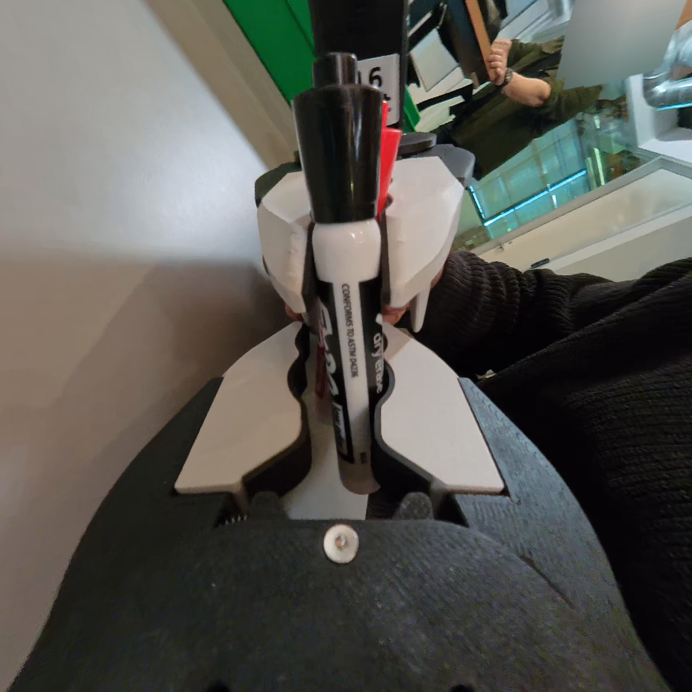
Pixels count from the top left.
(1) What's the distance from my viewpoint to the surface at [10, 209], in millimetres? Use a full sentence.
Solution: The estimated depth of the surface at [10, 209] from the camera is 100 millimetres.
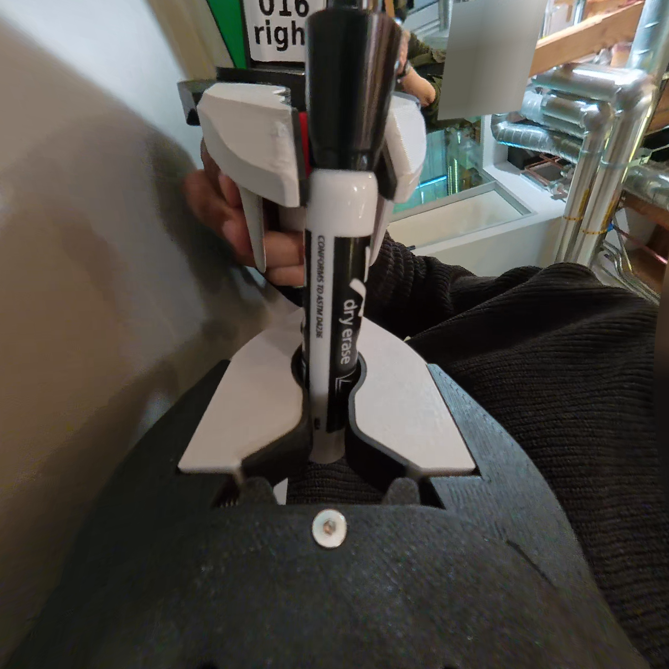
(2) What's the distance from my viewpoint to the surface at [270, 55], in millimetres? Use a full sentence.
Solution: The estimated depth of the surface at [270, 55] from the camera is 153 millimetres.
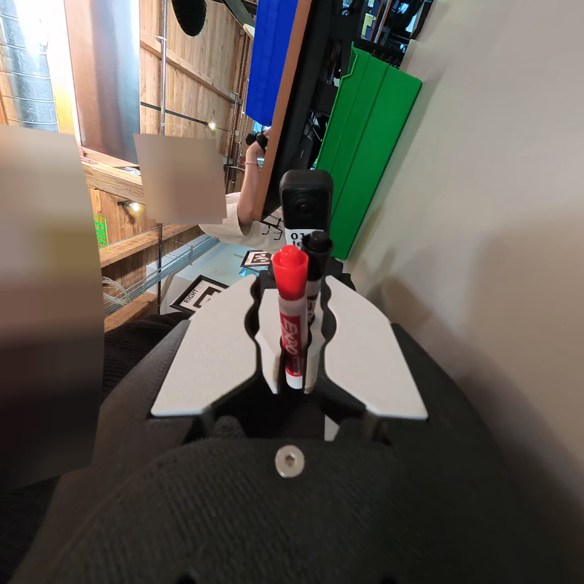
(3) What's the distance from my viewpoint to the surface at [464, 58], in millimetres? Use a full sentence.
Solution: The estimated depth of the surface at [464, 58] from the camera is 214 millimetres.
